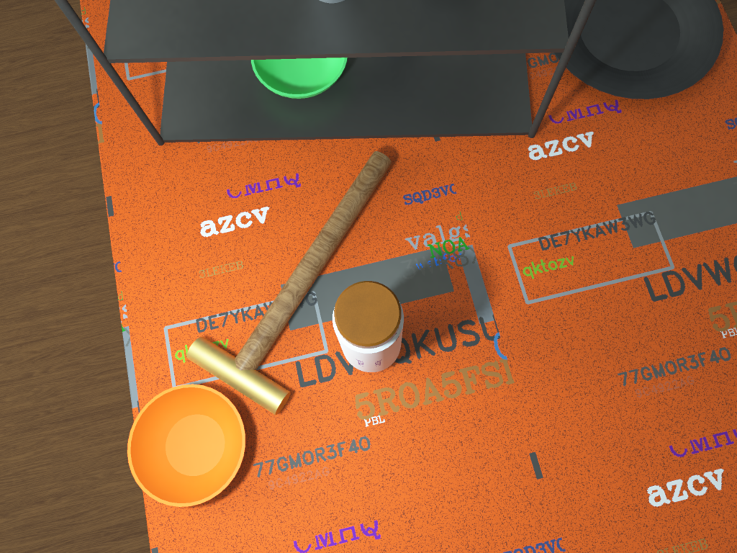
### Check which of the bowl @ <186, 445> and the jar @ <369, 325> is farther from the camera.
bowl

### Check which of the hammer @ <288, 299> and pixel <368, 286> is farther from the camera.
hammer @ <288, 299>

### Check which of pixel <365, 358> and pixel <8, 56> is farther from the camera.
pixel <8, 56>

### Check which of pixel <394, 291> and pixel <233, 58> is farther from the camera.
pixel <394, 291>

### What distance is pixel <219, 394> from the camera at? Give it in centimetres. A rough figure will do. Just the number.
62

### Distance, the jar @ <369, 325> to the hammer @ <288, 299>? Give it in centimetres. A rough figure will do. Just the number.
16

